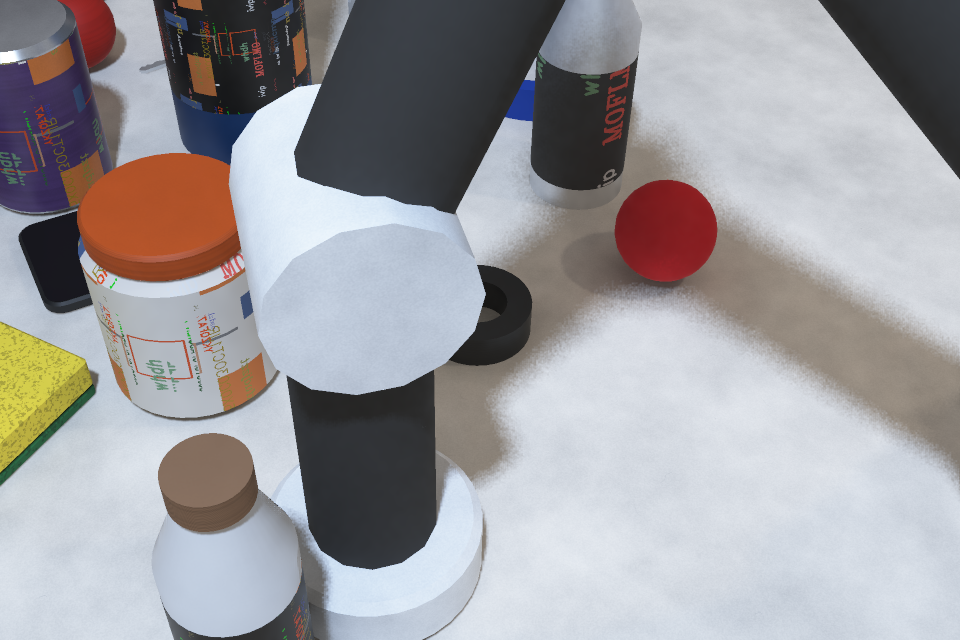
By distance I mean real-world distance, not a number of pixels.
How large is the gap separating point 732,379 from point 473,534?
0.186 m

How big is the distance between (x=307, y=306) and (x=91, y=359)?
0.299 m

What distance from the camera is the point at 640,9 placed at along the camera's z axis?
0.874 metres

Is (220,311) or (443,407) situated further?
(443,407)

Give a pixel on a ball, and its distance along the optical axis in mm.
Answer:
(665, 230), 615 mm

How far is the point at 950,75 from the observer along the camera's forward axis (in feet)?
1.009

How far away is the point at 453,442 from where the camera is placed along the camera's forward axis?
1.862 feet

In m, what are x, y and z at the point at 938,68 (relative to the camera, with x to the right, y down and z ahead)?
(0.123, -0.067, 0.307)

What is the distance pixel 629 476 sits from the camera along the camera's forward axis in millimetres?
554

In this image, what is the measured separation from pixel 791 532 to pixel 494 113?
0.289 metres

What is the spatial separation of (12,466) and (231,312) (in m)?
0.130

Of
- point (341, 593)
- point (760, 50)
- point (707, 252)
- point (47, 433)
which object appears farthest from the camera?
point (760, 50)

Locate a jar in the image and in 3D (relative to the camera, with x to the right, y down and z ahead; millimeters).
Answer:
(172, 285), at (-137, -15, 512)

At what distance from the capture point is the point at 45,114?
2.102 ft

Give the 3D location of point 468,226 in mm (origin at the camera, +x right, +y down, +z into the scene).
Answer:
(-7, -56, 687)

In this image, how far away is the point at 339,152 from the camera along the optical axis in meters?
0.340

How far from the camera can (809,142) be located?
754mm

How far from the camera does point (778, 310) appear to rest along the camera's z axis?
0.639 m

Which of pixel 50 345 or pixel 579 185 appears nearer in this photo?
pixel 50 345
